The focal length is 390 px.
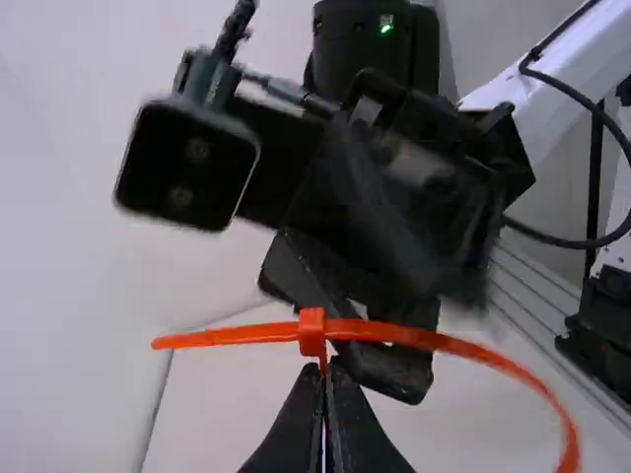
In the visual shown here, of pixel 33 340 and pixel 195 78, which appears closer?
pixel 195 78

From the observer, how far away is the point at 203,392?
75.5 centimetres

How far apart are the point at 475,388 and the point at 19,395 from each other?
620 millimetres

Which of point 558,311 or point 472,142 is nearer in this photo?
point 472,142

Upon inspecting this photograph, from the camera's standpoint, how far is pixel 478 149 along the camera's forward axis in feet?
0.459

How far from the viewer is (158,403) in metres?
0.773

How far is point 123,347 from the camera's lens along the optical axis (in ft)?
2.444

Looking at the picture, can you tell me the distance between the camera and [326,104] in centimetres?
18.0

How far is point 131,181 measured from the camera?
132 millimetres

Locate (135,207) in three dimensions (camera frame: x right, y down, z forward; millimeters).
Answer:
(-67, -12, 136)

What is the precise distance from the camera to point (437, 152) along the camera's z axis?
0.480 feet

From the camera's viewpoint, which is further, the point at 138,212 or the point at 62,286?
the point at 62,286

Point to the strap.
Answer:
(473, 352)

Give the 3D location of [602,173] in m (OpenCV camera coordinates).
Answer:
(0.671, -0.160, 0.917)

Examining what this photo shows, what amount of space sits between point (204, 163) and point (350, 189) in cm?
5.7

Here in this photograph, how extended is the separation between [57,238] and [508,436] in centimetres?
77.5

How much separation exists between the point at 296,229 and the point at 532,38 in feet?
3.031

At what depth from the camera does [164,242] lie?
879mm
